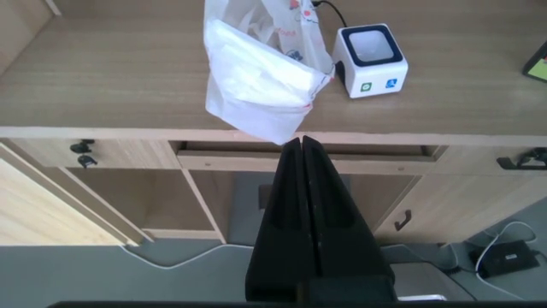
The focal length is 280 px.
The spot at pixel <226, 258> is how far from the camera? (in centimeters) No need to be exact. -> 103 centimeters.
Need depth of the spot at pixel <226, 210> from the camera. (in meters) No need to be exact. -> 1.04 meters.
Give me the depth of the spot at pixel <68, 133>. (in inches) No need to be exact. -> 18 inches.
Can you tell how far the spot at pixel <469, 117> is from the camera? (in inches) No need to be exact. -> 18 inches.
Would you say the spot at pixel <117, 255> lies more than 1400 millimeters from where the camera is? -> No.
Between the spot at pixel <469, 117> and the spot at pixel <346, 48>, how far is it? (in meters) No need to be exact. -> 0.23 meters.
